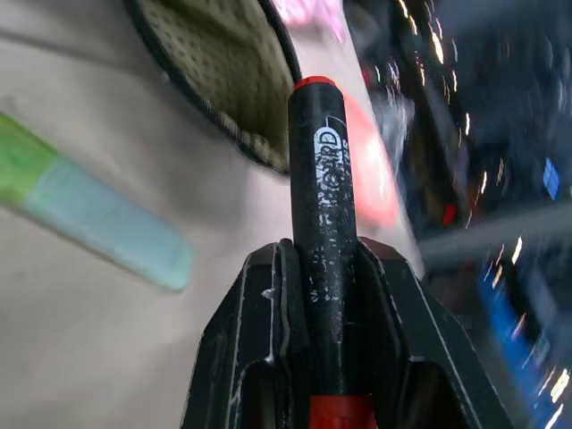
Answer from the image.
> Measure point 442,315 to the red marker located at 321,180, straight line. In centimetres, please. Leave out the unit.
4.7
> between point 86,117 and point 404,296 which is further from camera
point 86,117
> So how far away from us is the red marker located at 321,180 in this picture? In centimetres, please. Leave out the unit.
9.6
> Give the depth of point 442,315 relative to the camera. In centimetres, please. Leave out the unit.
6.2
